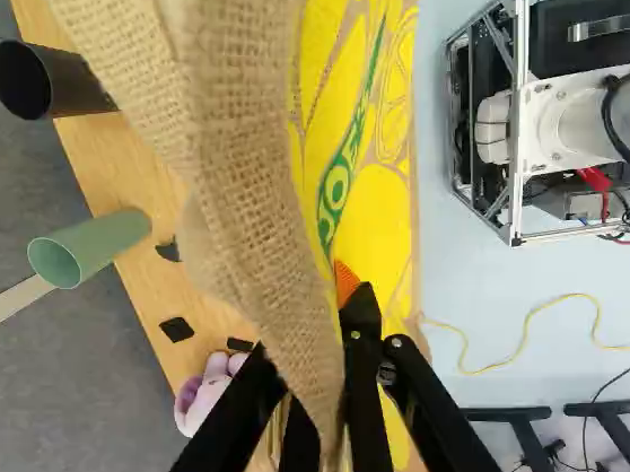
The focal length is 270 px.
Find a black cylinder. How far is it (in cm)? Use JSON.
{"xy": [38, 81], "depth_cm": 32.1}
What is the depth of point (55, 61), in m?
0.303
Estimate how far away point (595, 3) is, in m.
0.498
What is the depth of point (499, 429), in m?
1.681
